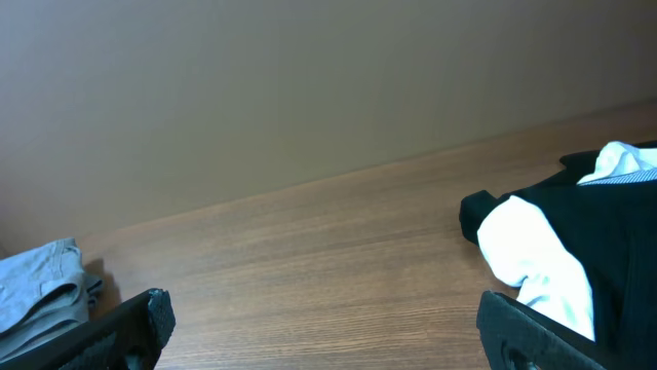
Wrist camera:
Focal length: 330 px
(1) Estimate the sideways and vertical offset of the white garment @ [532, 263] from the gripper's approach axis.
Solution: 17.6 cm to the right, 10.9 cm down
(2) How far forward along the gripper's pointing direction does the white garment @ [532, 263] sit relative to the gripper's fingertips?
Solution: 15.9 cm
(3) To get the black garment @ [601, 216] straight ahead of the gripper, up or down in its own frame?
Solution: down
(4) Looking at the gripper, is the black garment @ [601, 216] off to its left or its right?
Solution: right
